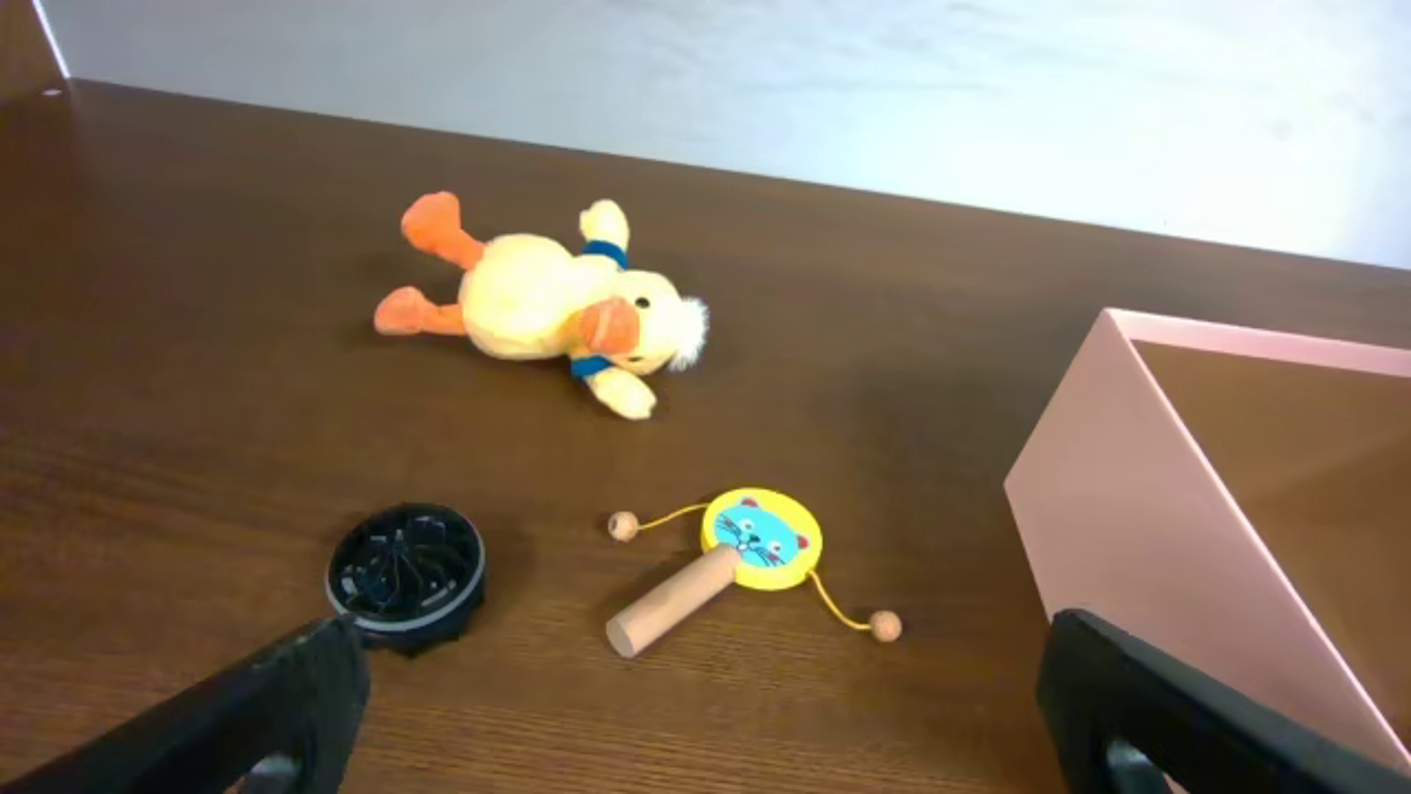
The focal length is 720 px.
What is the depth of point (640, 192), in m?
0.544
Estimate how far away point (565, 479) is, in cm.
31.3
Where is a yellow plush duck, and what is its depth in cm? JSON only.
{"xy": [552, 305], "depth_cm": 33.7}
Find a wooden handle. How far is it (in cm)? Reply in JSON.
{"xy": [658, 609], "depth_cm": 25.1}
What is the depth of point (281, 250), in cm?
42.4
